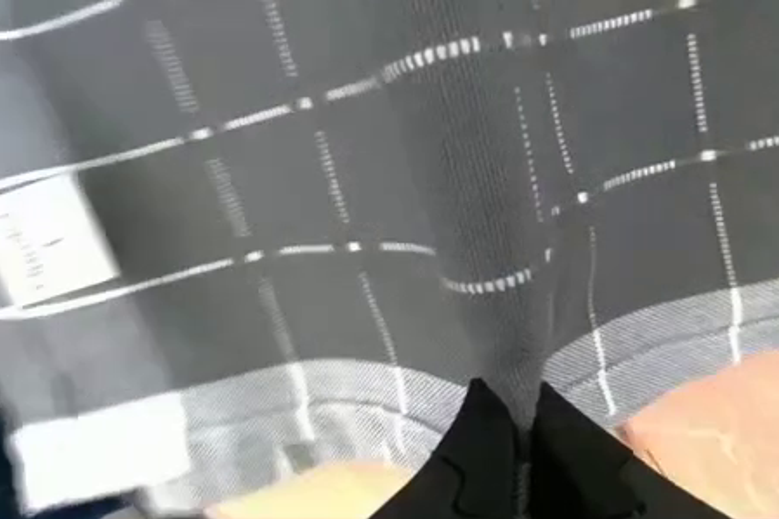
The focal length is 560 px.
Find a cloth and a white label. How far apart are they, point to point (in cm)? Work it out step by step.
Cloth: at (333, 131), depth ≈ 13.9 cm
White label: at (40, 228), depth ≈ 15.2 cm
Offset across the image ≈ 8.6 cm
Depth offset = 15.2 - 13.9 = 1.3 cm
Straight-line distance = √(offset across the image² + depth offset²) = √(8.6² + 1.3²) = 8.7 cm
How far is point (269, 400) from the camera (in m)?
0.17
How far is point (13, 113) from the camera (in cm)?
14.2
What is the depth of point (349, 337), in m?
0.16
